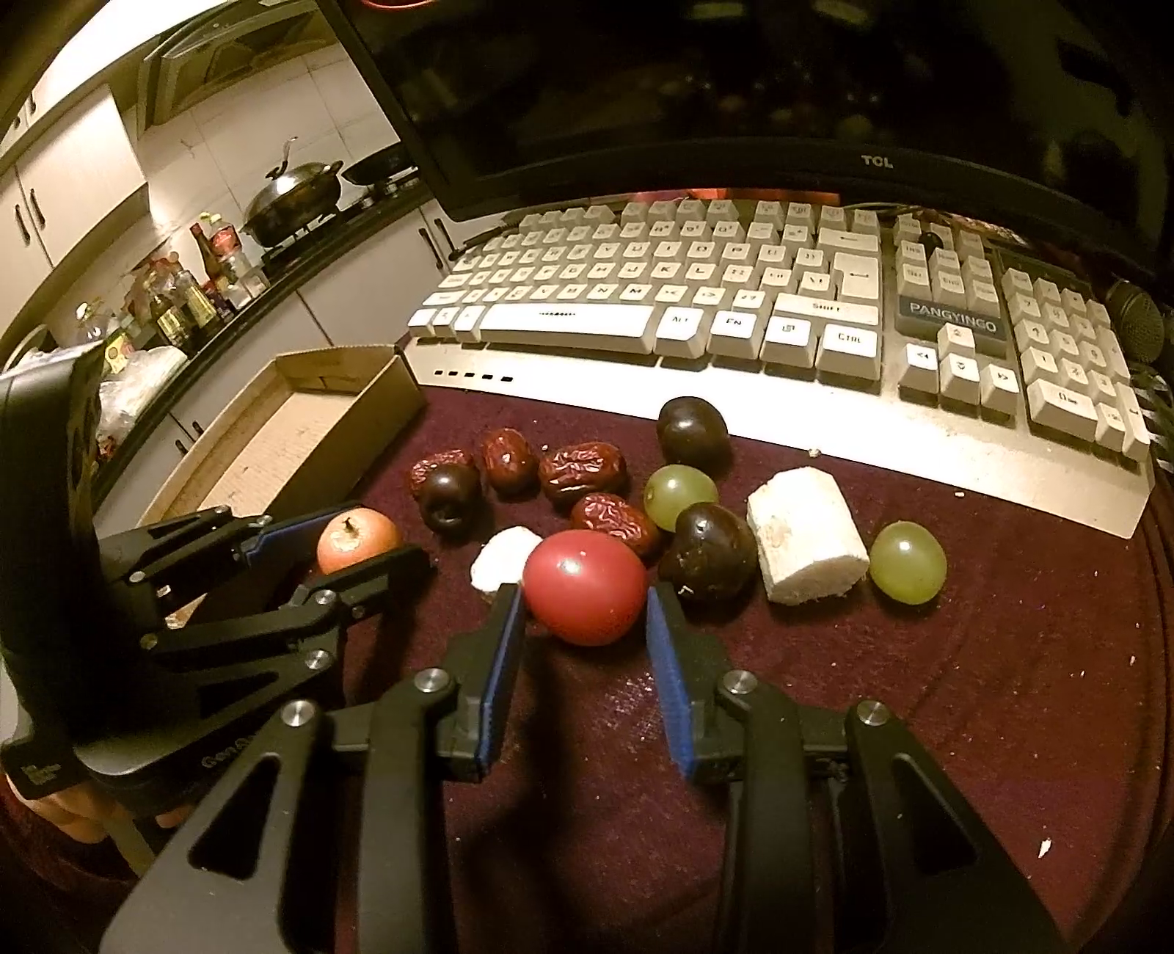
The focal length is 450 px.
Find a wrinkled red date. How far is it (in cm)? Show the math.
Position in the image: (609, 514)
Edges: (577, 502), (659, 541)
Span in pixels = sqrt((659 - 577)^2 + (541 - 502)^2) = 91 px
Actual span ≈ 2.9 cm
Distance = focal length * actual span / span in pixels = 450 * 2.9 / 91 = 14.3 cm
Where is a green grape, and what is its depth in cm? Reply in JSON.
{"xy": [907, 561], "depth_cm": 9.7}
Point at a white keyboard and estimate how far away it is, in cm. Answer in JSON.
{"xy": [817, 326], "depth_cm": 15.7}
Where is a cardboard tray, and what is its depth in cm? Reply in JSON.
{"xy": [303, 432], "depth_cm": 27.3}
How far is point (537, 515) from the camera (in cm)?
16.7
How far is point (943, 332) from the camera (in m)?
0.13
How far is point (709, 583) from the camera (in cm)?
11.4
